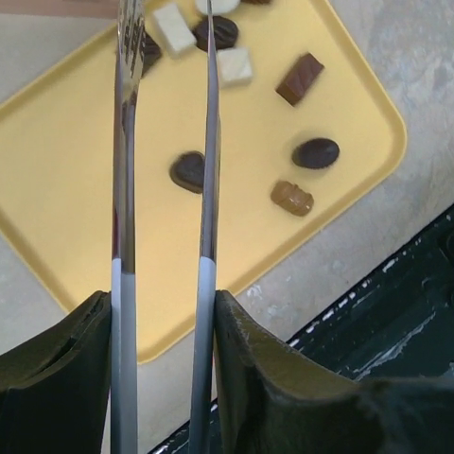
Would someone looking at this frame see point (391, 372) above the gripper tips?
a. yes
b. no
b
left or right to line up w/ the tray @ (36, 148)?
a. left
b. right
a
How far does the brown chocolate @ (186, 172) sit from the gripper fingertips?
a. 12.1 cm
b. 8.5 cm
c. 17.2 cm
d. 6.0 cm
c
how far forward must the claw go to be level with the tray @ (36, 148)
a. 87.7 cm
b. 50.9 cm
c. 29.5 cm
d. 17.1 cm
d
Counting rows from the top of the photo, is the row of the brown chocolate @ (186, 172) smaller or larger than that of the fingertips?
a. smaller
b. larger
a
